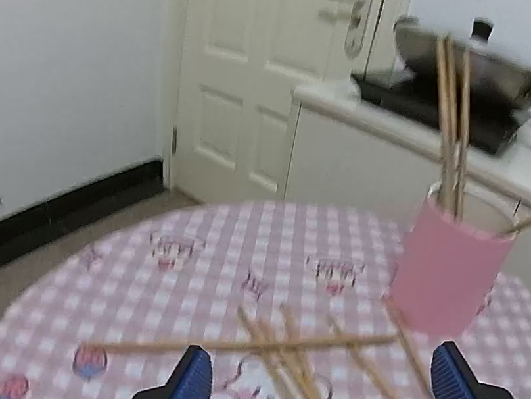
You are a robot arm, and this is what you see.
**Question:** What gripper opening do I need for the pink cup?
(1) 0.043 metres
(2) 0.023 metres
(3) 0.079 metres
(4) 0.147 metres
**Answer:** 3

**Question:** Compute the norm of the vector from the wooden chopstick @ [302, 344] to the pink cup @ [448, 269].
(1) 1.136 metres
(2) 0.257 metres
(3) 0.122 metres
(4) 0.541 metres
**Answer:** 3

